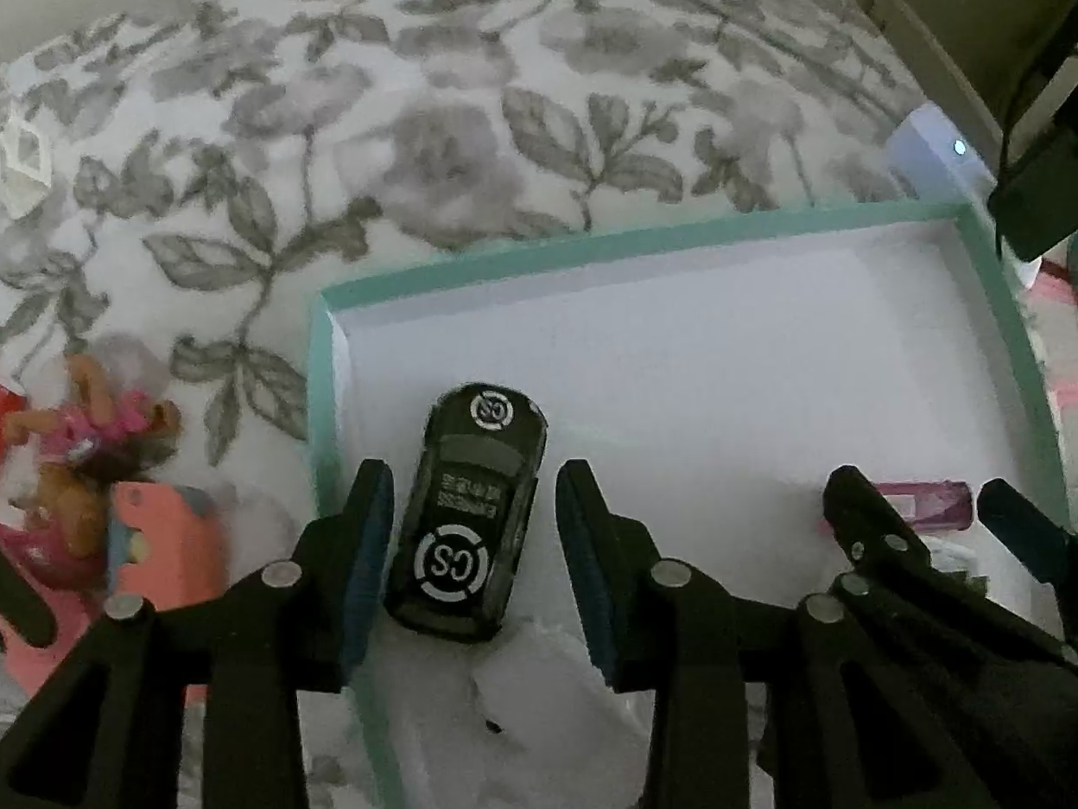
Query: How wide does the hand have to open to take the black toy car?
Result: Something like 3.0 centimetres.
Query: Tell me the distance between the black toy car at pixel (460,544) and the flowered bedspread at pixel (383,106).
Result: Around 17.9 centimetres.
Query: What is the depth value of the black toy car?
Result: Approximately 12.1 centimetres.
